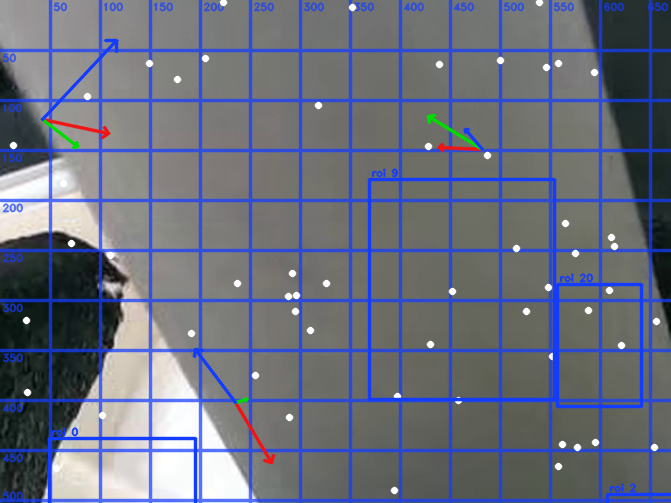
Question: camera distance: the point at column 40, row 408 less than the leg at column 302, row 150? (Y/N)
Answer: N.

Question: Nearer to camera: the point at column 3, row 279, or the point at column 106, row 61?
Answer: Of the point at column 3, row 279 and the point at column 106, row 61, nearest the camera position is the point at column 106, row 61.

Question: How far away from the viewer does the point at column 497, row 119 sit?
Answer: The estimated depth of the point at column 497, row 119 from the camera is 2.1 inches.

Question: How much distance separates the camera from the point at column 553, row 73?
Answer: The point at column 553, row 73 sits 2.2 inches from the camera.

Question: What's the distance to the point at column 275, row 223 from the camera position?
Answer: The distance between the lens and the point at column 275, row 223 is 2.2 inches.

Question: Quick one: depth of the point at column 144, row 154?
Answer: The z-distance from the camera to the point at column 144, row 154 is 2.2 inches.

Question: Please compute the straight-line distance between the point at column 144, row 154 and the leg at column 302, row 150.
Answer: In the real scene, the point at column 144, row 154 and the leg at column 302, row 150 are separated by 0.4 inches, point to point.

